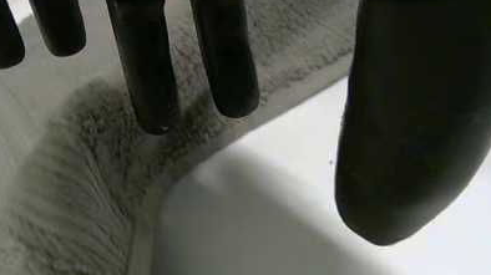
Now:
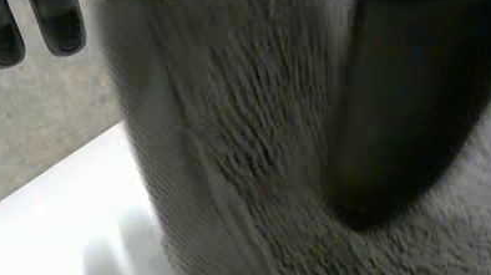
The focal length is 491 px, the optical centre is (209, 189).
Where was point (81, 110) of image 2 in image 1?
out of view
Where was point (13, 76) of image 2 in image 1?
out of view
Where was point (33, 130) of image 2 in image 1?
out of view
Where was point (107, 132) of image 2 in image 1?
out of view
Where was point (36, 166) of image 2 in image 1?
out of view
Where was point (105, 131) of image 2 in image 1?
out of view
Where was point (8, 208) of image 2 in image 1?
out of view
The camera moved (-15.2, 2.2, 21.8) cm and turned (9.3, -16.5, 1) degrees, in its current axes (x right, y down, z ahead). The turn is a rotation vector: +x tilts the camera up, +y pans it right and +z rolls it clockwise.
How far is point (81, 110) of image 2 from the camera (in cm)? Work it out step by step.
In image 1: out of view, so can't triangulate
Depth ≈ 51.6 cm
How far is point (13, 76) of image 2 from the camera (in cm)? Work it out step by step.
In image 1: out of view, so can't triangulate
Depth ≈ 48.7 cm
